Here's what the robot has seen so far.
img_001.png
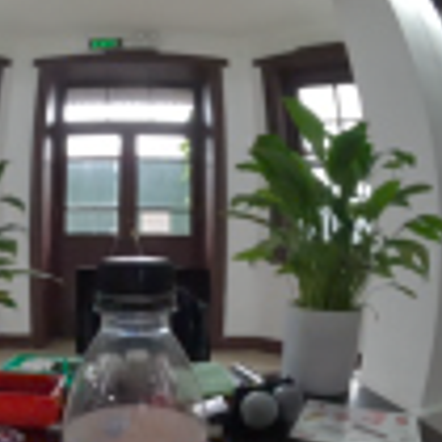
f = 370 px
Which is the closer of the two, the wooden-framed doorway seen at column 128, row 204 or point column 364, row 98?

point column 364, row 98

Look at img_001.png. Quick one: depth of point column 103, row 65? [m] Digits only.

3.43

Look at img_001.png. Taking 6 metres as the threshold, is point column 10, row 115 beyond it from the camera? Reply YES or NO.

NO

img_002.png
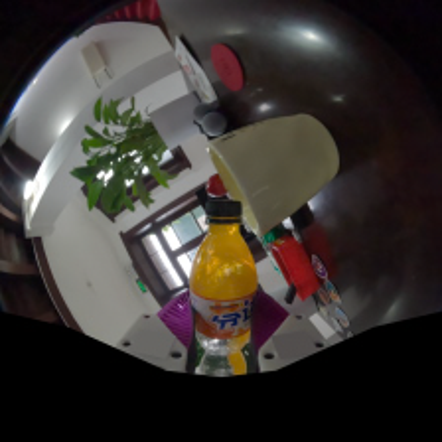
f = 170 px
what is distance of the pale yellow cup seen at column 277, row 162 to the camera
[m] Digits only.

0.11

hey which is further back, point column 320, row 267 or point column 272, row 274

point column 272, row 274

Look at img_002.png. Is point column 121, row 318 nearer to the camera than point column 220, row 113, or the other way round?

point column 220, row 113

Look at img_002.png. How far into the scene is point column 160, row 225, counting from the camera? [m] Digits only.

3.64

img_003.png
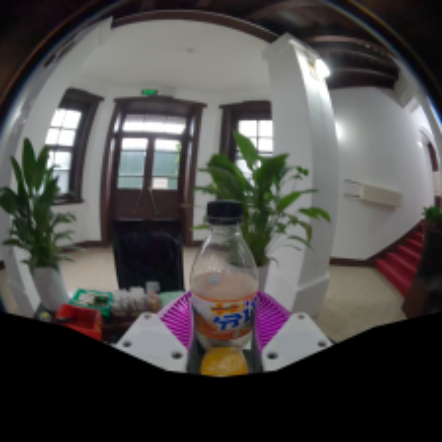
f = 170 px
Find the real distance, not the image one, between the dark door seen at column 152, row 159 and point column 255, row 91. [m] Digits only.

2.53

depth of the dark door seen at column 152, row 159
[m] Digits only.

3.17

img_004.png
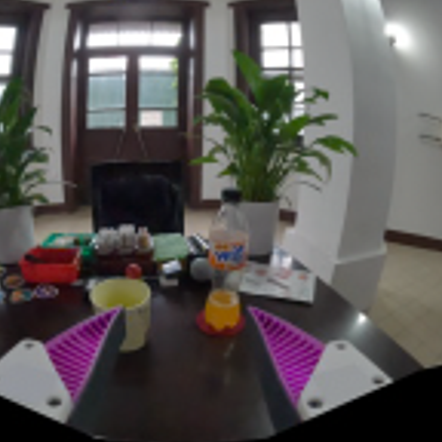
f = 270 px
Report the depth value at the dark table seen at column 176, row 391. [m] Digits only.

0.31

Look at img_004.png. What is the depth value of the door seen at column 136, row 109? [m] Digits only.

3.36

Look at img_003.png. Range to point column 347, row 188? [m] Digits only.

2.46

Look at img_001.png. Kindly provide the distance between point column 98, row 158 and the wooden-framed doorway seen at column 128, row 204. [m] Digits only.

0.60

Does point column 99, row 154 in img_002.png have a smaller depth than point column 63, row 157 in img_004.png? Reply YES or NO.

YES

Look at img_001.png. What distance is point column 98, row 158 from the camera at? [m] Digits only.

3.71

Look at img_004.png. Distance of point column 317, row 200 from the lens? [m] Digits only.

1.48

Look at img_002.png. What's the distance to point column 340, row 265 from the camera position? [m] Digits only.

0.20

